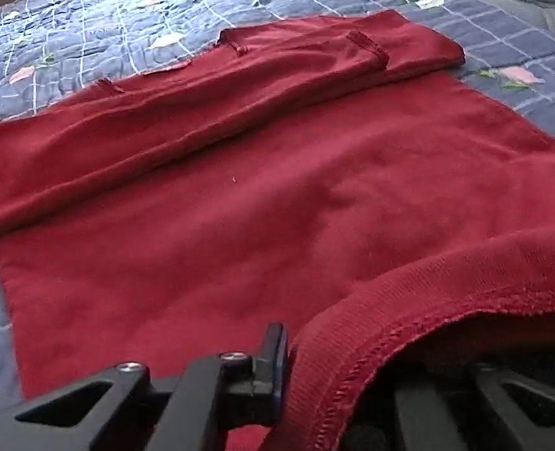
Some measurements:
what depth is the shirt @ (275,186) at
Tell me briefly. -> The shirt @ (275,186) is at a depth of 29.3 cm.
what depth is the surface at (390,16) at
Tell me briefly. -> The surface at (390,16) is at a depth of 50.3 cm.
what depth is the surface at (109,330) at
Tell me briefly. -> The surface at (109,330) is at a depth of 23.9 cm.
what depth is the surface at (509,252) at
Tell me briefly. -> The surface at (509,252) is at a depth of 12.1 cm.
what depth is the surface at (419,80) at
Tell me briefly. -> The surface at (419,80) is at a depth of 40.1 cm.
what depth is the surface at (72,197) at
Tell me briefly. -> The surface at (72,197) is at a depth of 32.3 cm.
